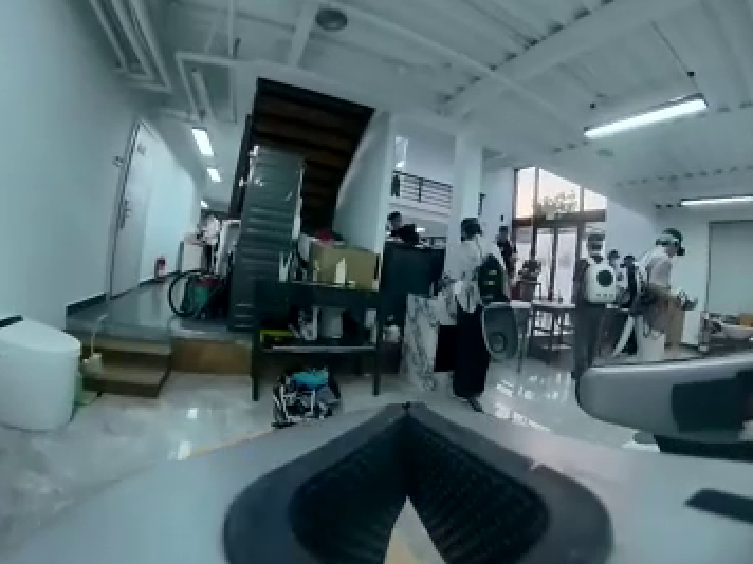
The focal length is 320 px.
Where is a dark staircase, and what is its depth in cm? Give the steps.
Pixel: (322, 148)
Edges: (245, 134), (346, 172)
Size in pixels = sqrt((346 - 245)^2 + (172 - 134)^2) = 108 px
Real size ≈ 128.9 cm
Distance = focal length * real size / size in pixels = 320 * 128.9 / 108 = 381.9 cm
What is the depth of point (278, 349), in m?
2.149
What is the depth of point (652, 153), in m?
3.458
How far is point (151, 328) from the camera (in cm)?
229.2
